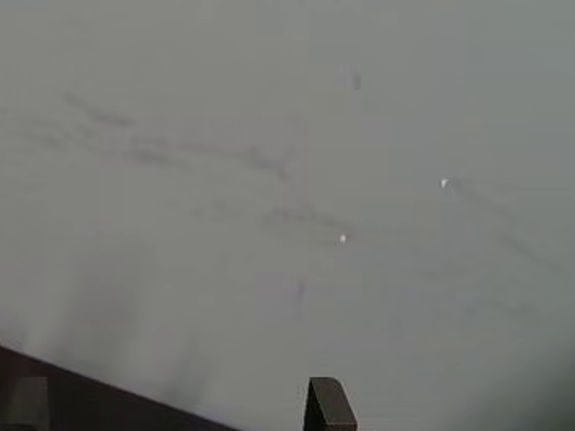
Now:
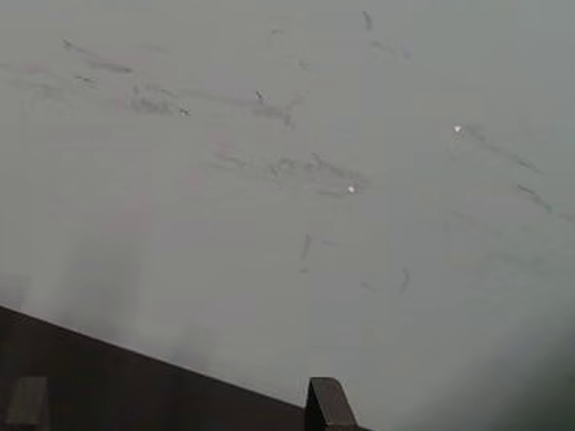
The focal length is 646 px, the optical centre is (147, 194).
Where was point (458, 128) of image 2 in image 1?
[444, 182]
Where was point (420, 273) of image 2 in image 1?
[410, 319]
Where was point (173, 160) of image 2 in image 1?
[171, 209]
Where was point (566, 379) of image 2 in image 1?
[555, 424]
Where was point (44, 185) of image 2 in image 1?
[46, 230]
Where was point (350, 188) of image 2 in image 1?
[341, 237]
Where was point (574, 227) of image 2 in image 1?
[557, 277]
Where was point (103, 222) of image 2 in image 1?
[102, 267]
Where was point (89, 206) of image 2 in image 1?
[88, 251]
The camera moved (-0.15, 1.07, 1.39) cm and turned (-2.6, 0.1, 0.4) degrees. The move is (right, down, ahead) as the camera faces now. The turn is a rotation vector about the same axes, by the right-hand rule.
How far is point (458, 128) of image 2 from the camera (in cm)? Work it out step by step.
Match in image 1: (444, 182)
Lens distortion: small
Without the rotation = (444, 182) rotated by (2.6, -0.1, -0.4) degrees = (443, 151)
Parallax in y = 151 - 128 = 23 px
Pixels from centre = 151 - 194 = -43 px
Depth = (focal length · move down - pixels from centre · move ahead) / parallax = (646 · 1.07 - (-43) · 1.39) / 23 = (691.22 - (-59.77)) / 23 = 750.99 / 23 = 32.7 cm
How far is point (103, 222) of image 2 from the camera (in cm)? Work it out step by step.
Match in image 1: (102, 267)
Lens distortion: small
Without the rotation = (102, 267) rotated by (2.6, -0.1, -0.4) degrees = (101, 238)
Parallax in y = 238 - 222 = 16 px
Pixels from centre = 238 - 194 = 44 px
Depth = (focal length · move down - pixels from centre · move ahead) / parallax = (646 · 1.07 - 44 · 1.39) / 16 = (691.22 - 61.16) / 16 = 630.06 / 16 = 39.4 cm
